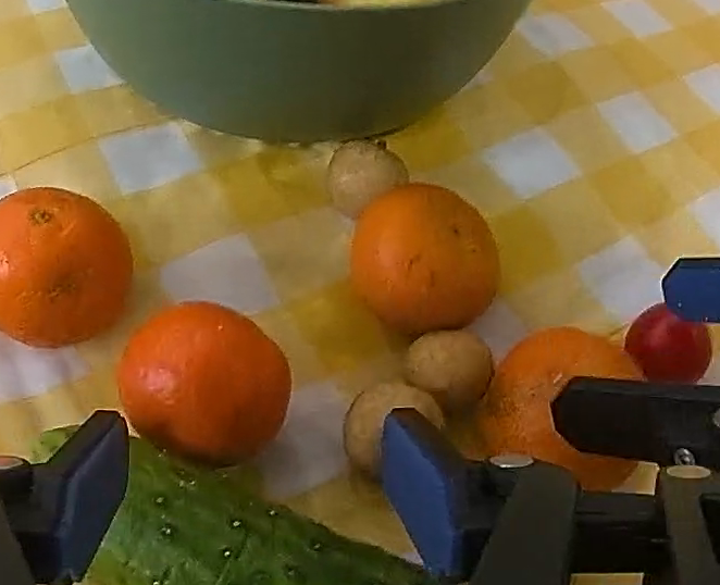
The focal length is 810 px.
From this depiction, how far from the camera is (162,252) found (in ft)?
0.788

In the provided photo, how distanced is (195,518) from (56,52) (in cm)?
20.1

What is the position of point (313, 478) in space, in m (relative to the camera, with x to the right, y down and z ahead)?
(-0.011, 0.049, 0.208)

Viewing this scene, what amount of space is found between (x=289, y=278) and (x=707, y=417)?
13.4cm

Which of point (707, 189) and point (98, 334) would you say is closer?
point (98, 334)

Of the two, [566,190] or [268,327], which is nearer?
[268,327]

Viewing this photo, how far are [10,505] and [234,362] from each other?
8.7 centimetres

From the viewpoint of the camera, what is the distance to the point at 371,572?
165mm

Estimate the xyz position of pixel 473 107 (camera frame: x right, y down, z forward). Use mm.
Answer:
(44, -69, 299)

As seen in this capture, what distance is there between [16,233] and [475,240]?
123 millimetres

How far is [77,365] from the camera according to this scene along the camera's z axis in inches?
8.45

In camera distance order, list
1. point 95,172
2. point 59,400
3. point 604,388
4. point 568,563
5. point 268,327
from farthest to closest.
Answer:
point 95,172 > point 268,327 > point 59,400 > point 604,388 > point 568,563

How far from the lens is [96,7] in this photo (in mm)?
215

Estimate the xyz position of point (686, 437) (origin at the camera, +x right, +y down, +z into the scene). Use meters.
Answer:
(0.064, 0.029, 0.148)

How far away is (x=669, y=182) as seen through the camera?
0.959 feet

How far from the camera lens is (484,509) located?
0.108 m

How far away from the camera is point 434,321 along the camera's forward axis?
22.2 cm

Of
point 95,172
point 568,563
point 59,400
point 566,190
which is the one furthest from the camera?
point 566,190

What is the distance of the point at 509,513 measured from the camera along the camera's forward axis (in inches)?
3.79

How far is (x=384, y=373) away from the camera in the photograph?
0.230 meters

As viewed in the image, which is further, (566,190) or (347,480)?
(566,190)

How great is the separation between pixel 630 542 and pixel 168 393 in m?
0.114

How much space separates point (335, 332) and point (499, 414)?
5.7 cm
